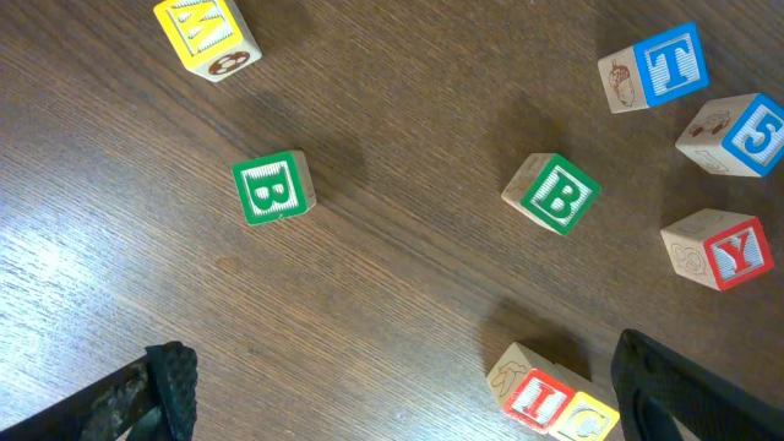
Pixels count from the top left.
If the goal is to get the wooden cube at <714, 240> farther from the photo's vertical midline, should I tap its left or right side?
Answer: left
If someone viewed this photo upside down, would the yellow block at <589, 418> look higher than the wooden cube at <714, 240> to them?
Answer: yes
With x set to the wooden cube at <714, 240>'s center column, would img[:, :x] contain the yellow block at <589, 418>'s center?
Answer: yes
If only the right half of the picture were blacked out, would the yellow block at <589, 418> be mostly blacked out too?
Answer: yes
